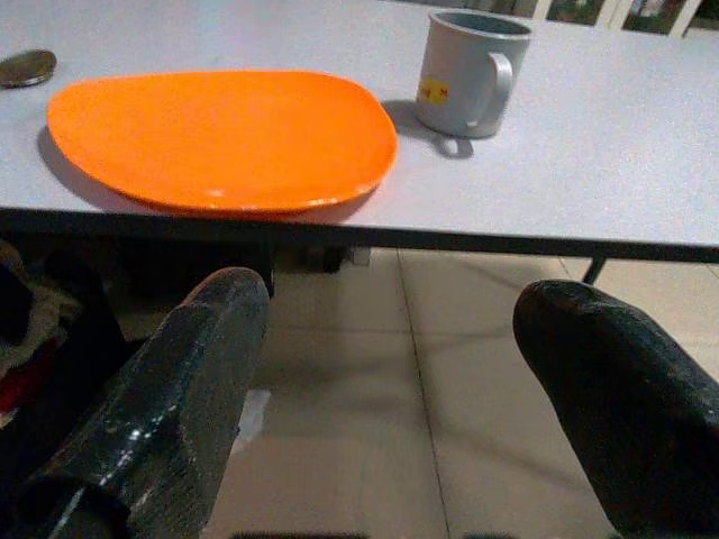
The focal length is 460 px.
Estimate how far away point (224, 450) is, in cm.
7.4
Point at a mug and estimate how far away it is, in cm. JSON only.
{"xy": [473, 71], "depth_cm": 33.5}
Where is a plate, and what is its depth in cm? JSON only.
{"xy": [219, 136], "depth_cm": 31.9}
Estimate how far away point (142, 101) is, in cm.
33.4
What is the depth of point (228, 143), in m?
0.313
